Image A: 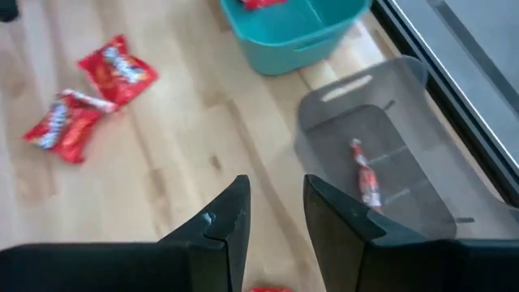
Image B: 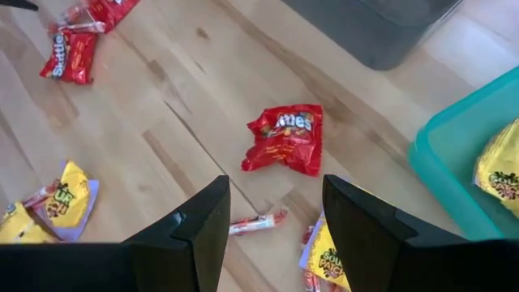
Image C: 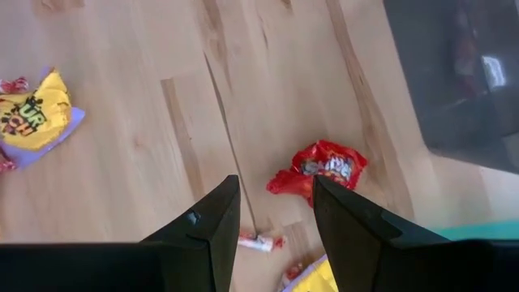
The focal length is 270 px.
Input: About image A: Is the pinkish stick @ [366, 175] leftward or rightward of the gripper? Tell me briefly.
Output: My answer: right.
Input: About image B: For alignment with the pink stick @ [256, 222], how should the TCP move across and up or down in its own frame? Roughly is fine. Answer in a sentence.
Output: That's 1 cm left and 9 cm down.
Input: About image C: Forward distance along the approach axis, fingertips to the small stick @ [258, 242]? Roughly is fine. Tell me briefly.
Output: The small stick @ [258, 242]: 9 cm.
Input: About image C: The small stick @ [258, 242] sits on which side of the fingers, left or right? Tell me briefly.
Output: Should be left.
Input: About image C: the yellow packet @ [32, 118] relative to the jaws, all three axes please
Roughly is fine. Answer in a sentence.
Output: Go 18 cm left, 1 cm up and 10 cm forward.
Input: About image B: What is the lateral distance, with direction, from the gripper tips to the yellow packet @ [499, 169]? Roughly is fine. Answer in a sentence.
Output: It's 17 cm right.
